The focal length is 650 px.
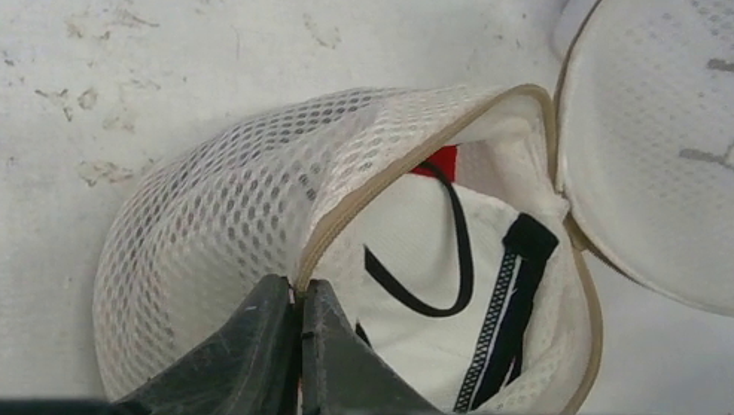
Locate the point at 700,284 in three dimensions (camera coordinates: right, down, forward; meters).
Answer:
(0.131, 0.031, 0.263)

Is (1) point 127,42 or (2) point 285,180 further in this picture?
(1) point 127,42

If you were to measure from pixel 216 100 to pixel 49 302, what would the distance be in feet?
0.393

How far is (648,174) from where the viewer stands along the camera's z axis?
26.5cm

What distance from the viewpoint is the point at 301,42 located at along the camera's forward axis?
13.47 inches

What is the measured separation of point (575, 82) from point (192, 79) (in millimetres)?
166

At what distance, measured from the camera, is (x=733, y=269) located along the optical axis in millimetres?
261

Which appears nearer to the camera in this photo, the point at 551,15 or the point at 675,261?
the point at 675,261

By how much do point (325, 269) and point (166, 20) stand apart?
197mm

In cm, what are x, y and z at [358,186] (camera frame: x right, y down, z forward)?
(-0.2, -0.5, 14.4)

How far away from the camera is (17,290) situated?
0.224 meters

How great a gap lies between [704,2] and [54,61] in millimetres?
254

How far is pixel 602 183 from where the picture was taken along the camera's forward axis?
0.870 feet

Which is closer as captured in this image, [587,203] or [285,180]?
[285,180]

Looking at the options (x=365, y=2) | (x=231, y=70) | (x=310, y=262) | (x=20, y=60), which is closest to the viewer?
(x=310, y=262)

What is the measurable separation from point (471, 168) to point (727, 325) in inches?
15.58

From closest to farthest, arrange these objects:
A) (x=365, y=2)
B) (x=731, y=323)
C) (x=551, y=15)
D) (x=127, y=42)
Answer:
(x=127, y=42), (x=365, y=2), (x=551, y=15), (x=731, y=323)

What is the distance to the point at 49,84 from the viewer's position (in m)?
0.252

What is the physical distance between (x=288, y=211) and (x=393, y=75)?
0.249 m

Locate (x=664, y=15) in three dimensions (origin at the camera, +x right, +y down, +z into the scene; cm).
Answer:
(11.2, -7.3, 25.2)

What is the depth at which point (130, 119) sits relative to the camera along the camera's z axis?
26.9 centimetres

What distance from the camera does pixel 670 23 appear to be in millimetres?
252

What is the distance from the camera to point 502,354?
0.246 meters
